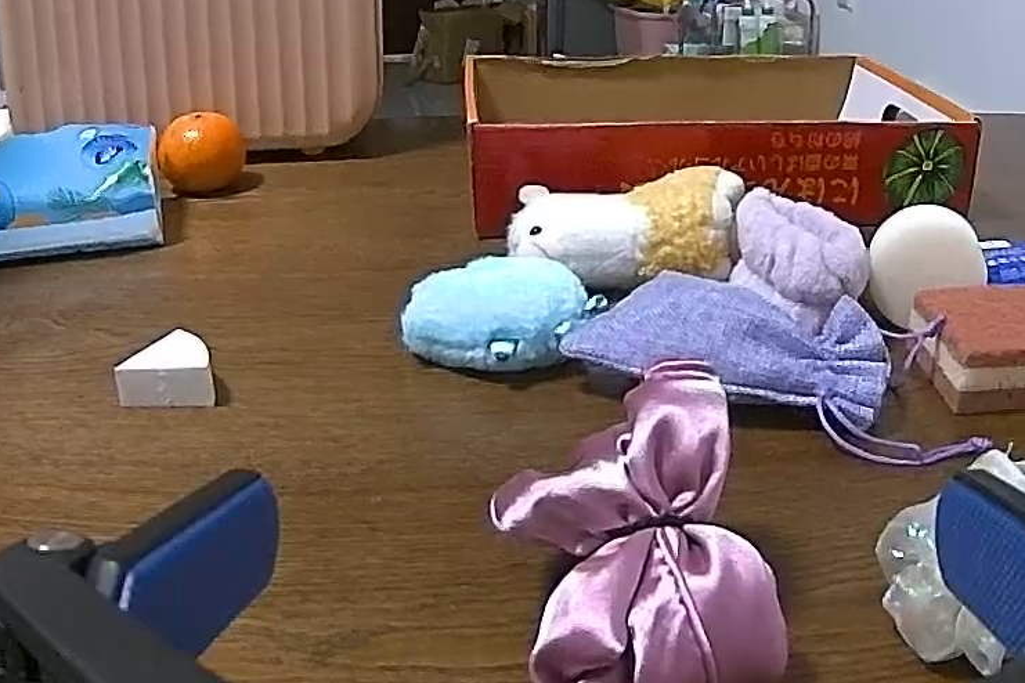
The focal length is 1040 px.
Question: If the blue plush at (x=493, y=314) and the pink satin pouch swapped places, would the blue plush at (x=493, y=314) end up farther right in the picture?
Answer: yes

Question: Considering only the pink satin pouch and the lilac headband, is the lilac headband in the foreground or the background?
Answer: the background

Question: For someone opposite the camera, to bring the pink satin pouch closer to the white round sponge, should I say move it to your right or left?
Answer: left

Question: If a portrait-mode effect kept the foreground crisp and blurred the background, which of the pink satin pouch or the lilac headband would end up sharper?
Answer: the pink satin pouch

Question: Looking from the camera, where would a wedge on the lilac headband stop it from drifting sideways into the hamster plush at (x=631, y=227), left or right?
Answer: left

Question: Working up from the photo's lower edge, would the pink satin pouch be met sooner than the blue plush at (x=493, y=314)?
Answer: yes

